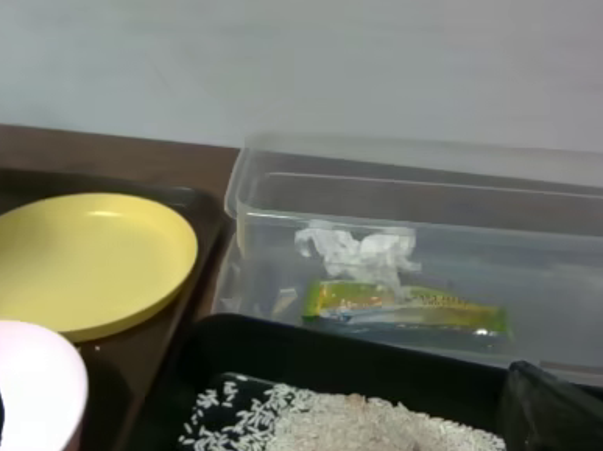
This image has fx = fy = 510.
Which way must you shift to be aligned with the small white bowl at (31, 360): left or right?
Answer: Left.
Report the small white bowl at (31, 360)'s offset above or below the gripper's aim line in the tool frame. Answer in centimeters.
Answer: Down 10.7 centimeters.
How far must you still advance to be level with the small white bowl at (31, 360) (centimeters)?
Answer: 14.4 centimeters.
